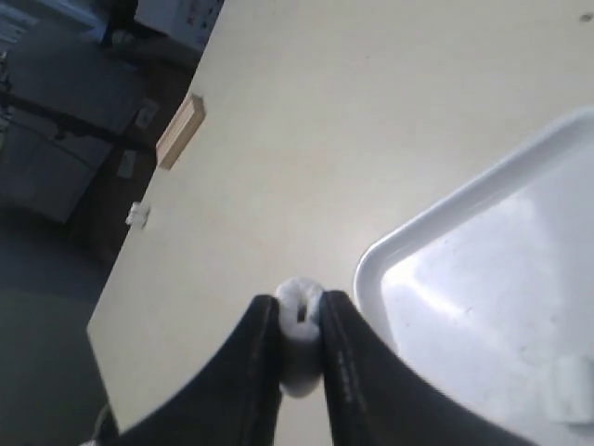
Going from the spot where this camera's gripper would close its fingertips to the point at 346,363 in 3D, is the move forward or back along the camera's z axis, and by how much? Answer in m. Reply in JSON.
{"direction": "back", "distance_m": 0.037}

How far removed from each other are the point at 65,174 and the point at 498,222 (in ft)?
5.75

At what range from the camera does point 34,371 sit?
1.43 metres

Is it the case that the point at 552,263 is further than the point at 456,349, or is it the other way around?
the point at 456,349

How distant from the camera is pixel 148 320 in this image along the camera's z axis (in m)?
0.61

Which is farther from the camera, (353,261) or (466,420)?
(353,261)

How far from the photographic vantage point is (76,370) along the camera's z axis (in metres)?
1.48

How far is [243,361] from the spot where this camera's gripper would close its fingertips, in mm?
39

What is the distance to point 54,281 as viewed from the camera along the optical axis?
155.1 centimetres

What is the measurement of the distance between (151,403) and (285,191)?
0.973 ft

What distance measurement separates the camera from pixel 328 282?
0.36m

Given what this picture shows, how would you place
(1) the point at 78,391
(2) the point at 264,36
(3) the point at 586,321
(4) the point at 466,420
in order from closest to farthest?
(4) the point at 466,420 < (3) the point at 586,321 < (2) the point at 264,36 < (1) the point at 78,391

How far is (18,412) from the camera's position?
1395 mm

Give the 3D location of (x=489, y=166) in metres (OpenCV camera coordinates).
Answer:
(0.119, -0.023, 0.282)

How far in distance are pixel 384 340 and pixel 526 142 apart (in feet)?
0.49

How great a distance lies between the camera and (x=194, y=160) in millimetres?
669

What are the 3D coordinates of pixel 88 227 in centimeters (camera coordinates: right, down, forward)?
(-81.2, 9.2, 180.7)

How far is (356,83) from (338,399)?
1.184 ft

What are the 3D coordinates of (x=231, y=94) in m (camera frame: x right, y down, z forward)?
(-0.089, -0.152, 0.635)

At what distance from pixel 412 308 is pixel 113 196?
168.5cm

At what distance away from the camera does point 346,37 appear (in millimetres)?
452

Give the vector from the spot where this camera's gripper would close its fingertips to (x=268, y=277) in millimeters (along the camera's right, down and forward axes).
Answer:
(-27, 36, 310)

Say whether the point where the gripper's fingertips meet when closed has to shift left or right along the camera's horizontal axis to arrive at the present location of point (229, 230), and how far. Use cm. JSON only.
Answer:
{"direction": "left", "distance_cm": 7.6}

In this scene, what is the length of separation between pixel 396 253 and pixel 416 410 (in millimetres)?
249

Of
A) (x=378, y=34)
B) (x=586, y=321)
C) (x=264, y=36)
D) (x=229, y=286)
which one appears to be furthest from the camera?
(x=264, y=36)

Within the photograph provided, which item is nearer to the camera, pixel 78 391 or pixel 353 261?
pixel 353 261

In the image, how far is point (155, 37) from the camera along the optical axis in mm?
1636
